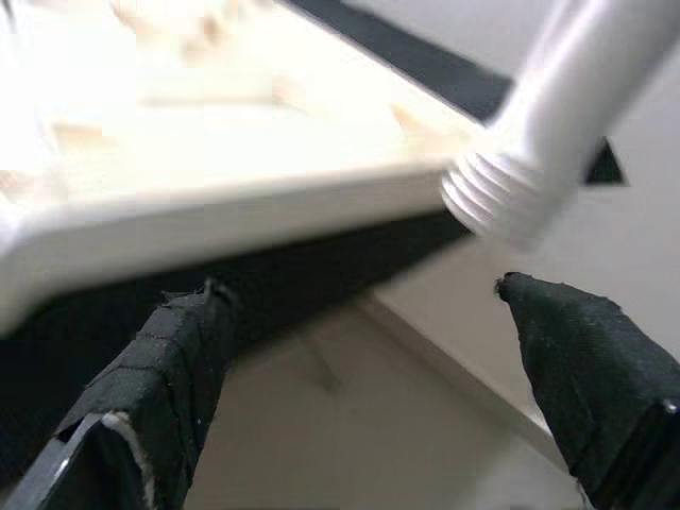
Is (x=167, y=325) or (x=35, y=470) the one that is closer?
(x=35, y=470)

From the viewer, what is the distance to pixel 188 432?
0.08 metres

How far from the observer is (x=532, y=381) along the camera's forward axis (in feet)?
0.30

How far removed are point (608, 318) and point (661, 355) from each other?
11 mm

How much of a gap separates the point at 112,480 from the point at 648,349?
0.274 feet

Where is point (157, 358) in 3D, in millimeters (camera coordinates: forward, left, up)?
(68, 29, -17)

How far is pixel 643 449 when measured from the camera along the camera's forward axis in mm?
62

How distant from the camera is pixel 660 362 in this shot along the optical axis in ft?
0.21

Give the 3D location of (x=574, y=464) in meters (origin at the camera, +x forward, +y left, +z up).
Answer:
(0.075, -0.041, -0.037)

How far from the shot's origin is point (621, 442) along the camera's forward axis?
0.07 m

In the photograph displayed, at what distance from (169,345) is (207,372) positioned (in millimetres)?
14

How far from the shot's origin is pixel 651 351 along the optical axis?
66 millimetres

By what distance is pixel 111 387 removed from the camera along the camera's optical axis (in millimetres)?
63

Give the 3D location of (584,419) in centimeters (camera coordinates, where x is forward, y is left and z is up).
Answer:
(7.3, -4.2, -2.8)

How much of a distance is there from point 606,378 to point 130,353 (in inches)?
3.07

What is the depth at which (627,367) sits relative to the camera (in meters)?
0.07

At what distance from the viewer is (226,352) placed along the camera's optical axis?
9.5 cm
